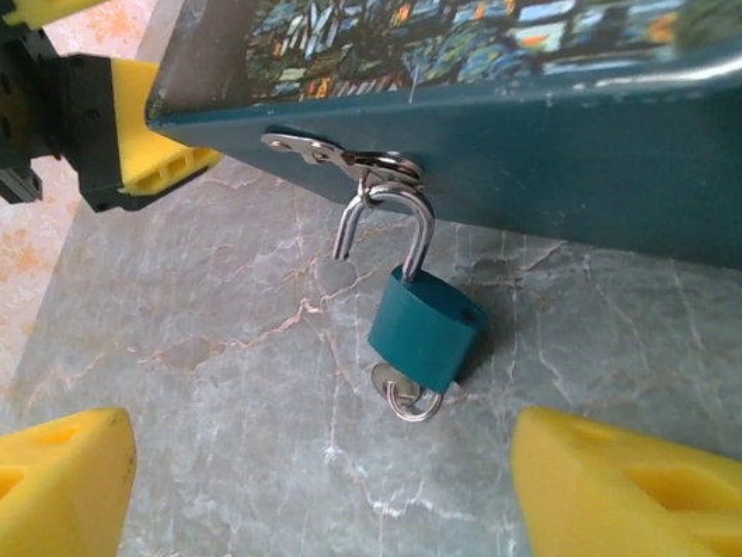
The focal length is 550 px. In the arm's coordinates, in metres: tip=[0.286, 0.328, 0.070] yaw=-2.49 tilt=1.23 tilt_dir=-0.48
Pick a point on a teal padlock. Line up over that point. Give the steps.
Teal padlock: at (425, 329)
Where the gripper would land: (508, 465)
Error right in the image ≈ -0.002 m
Error up in the image ≈ 0.028 m
Image right, in the arm's axes = (cos(yaw), sin(yaw)) = (cos(-2.49), sin(-2.49)) = (-0.795, -0.606)
Image up, in the arm's axes = (-sin(yaw), cos(yaw)) = (0.606, -0.795)
Move = error right × image right + error up × image up = -0.002 × (-0.795, -0.606) + 0.028 × (0.606, -0.795) = (0.019, -0.021) m
Target = tip + move = (0.286, 0.328) + (0.019, -0.021) = (0.305, 0.307) m
Distance to move = √(0.019² + (-0.021)²) = 0.028 m
Lined up before moving (within 0.02 m)? 0.028 ≥ 0.02, so no
